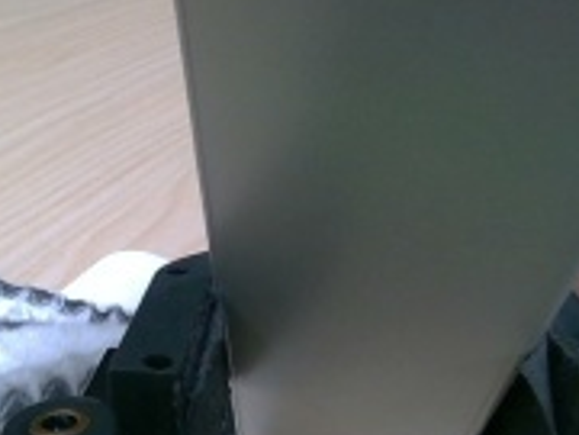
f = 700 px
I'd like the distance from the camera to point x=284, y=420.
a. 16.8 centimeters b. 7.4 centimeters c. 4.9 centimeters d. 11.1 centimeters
d
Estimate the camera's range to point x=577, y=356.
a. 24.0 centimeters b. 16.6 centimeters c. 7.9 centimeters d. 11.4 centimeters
c
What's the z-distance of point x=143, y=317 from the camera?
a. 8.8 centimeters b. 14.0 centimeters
a
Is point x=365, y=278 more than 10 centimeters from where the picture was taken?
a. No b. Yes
a
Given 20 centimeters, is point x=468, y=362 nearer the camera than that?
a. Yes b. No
a
